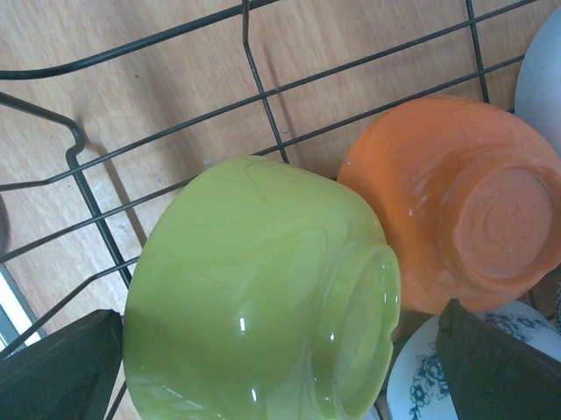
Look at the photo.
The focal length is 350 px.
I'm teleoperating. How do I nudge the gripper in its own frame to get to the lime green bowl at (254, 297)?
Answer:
0.6 centimetres left, then 1.8 centimetres up, then 0.7 centimetres back
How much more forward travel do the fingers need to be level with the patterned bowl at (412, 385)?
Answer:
5.5 centimetres
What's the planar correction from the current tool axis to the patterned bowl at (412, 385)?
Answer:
7.2 centimetres right, then 9.7 centimetres down
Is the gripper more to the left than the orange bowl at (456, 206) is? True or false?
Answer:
True
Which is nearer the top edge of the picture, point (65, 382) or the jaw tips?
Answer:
The jaw tips
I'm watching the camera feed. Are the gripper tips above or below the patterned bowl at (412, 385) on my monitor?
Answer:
Above
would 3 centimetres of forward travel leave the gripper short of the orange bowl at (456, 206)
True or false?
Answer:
True
